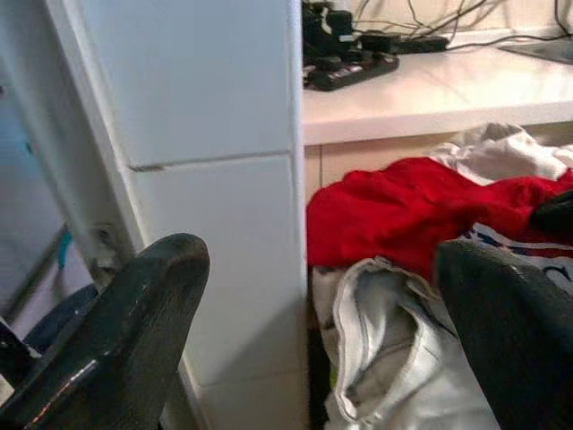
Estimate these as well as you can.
the spot at (328, 258) z distance from camera = 36 cm
farther from lens, the spot at (488, 124) or the spot at (406, 225) = the spot at (488, 124)
camera depth of the spot at (153, 184) = 25 cm
the spot at (247, 310) camera range = 35 cm
distance the spot at (137, 308) to the spot at (153, 184) = 20 cm
